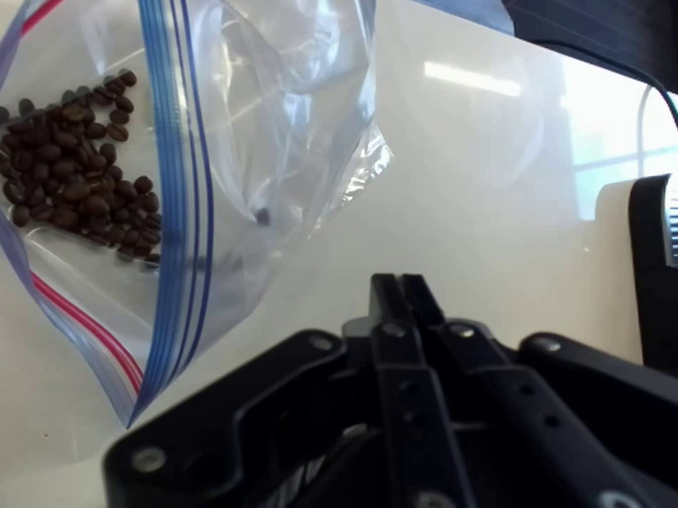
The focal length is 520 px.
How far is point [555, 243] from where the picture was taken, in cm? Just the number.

56.1

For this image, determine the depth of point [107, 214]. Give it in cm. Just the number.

24.6

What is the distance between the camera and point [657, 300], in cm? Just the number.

67.7

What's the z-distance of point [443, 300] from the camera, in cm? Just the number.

42.7

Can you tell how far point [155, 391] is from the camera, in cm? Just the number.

20.9

